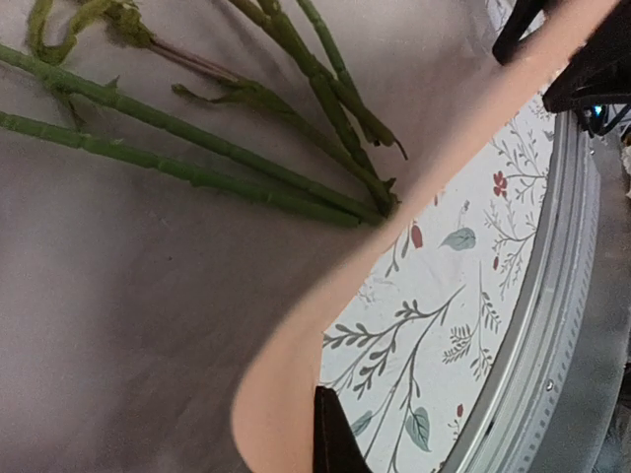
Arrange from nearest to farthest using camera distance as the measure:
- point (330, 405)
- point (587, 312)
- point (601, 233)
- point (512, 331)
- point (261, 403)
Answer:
point (330, 405)
point (261, 403)
point (512, 331)
point (587, 312)
point (601, 233)

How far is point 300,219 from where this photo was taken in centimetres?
11.7

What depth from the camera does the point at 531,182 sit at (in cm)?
21.0

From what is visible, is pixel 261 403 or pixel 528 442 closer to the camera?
pixel 261 403

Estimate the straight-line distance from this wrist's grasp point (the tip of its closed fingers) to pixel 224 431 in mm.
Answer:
35

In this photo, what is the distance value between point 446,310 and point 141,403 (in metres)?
0.137

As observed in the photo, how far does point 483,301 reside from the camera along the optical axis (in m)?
0.169

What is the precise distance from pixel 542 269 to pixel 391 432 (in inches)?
6.59

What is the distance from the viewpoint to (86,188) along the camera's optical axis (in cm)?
8.4

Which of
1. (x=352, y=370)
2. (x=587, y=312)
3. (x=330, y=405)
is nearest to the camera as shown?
(x=330, y=405)

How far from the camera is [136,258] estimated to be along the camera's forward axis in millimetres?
91

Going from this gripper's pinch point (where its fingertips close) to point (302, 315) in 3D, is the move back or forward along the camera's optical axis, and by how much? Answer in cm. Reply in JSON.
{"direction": "forward", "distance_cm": 2.2}

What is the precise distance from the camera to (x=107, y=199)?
8.7cm

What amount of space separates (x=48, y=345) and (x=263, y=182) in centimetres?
8.8

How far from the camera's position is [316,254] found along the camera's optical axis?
0.120m

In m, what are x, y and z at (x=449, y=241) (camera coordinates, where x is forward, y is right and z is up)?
(0.157, 0.067, -0.005)

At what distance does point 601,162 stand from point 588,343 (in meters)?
0.247

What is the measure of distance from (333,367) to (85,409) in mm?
90

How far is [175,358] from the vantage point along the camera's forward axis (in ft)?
0.309

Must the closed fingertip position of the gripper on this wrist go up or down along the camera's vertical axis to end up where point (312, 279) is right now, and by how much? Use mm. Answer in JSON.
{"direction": "up", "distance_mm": 35}

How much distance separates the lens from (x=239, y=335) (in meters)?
0.105

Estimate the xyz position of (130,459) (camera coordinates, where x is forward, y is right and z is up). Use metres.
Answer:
(0.083, -0.060, -0.076)

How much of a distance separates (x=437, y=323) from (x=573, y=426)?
31.9 centimetres

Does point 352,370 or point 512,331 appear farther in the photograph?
point 512,331

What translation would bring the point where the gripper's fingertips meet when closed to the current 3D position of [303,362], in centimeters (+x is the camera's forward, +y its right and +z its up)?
(2.2, -0.4, 0.5)

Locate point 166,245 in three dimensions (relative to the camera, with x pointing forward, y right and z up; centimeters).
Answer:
(9.5, -4.4, -0.4)
